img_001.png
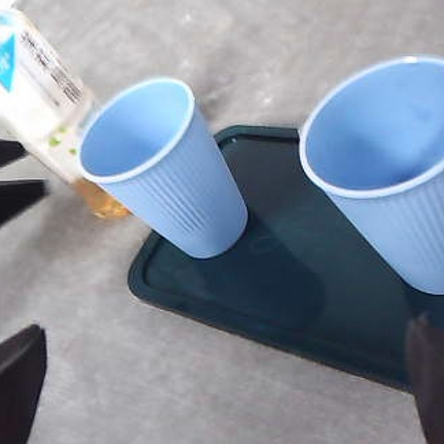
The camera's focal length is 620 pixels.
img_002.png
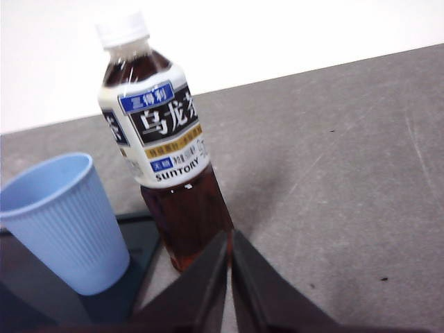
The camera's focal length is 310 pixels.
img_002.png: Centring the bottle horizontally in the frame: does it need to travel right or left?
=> Right.
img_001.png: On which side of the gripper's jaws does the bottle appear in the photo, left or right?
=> Left.
